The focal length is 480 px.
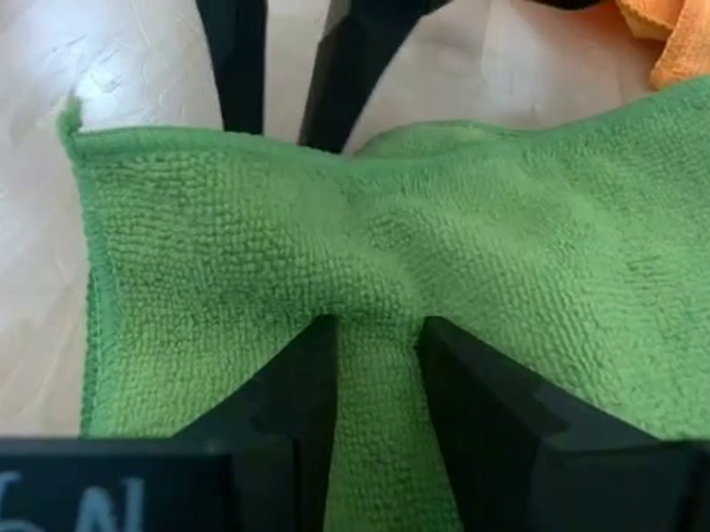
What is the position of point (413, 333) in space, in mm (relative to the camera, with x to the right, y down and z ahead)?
(13, 15, 104)

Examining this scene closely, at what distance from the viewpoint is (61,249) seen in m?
0.122

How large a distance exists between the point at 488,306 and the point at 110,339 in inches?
3.25

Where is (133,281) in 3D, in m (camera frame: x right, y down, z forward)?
(-0.048, 0.003, 0.103)

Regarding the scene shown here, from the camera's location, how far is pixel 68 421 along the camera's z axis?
0.320 feet

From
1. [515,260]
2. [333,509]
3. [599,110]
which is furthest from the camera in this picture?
[599,110]

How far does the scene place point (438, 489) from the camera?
9.0 centimetres

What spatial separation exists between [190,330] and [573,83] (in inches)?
5.59

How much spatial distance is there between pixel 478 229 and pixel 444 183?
0.68 inches

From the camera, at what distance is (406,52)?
16.9cm

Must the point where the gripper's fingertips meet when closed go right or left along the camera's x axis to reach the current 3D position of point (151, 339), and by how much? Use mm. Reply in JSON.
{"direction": "left", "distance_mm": 52}

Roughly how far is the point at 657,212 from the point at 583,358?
5.4 centimetres

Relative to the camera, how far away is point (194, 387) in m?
0.097

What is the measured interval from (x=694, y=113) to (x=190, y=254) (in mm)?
145

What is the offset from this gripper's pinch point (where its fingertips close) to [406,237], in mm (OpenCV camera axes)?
(4, -25, 3)

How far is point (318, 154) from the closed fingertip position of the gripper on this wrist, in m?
0.049

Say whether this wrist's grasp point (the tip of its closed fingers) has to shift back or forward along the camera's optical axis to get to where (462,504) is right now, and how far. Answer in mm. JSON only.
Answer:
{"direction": "back", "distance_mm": 27}

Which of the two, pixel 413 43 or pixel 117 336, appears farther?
pixel 413 43

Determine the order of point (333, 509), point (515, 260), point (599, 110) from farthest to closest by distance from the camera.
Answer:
point (599, 110) > point (515, 260) > point (333, 509)

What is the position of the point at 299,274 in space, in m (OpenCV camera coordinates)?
(-0.012, 0.002, 0.101)

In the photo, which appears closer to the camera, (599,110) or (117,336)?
(117,336)

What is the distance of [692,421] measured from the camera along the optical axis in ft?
0.324

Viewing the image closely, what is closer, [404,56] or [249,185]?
[249,185]

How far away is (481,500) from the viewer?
7.5cm

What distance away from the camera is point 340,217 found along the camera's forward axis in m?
0.111

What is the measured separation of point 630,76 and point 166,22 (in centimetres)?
17.0

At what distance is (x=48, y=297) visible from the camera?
0.114m
